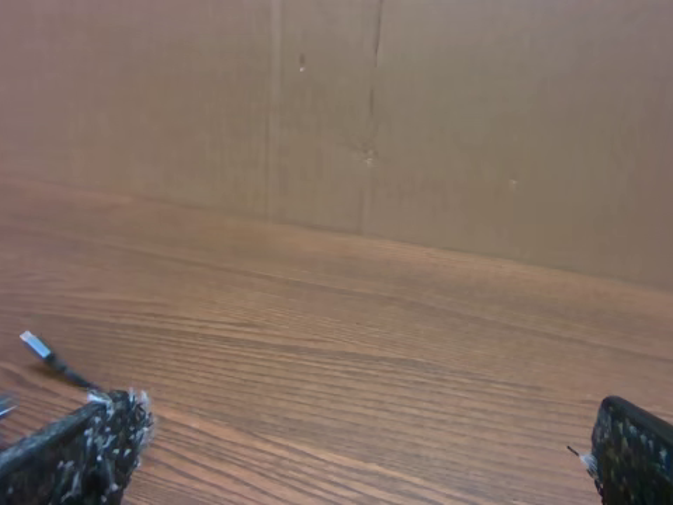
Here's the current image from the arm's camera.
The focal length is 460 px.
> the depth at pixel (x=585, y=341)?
about 43.8 cm
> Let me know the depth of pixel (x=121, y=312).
about 46.0 cm
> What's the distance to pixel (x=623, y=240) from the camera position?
about 54.6 cm
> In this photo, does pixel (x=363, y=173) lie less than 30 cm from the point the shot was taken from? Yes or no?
no
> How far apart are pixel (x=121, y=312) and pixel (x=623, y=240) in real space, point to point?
about 58.3 cm
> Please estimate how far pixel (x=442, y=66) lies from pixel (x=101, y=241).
about 47.8 cm
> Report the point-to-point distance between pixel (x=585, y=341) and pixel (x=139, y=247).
about 52.8 cm
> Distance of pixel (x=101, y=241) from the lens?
about 60.0 cm
